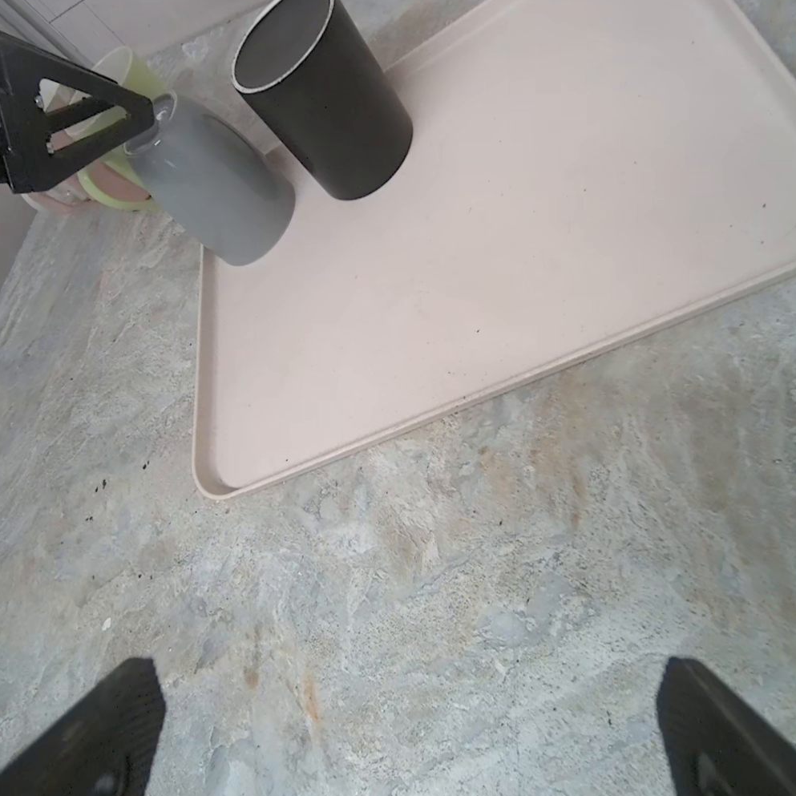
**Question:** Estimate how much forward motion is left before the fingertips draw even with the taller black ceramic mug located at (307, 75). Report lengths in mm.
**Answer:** approx. 290 millimetres

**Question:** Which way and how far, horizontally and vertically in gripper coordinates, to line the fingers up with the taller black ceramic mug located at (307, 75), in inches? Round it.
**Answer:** left: 2 inches, then up: 4 inches

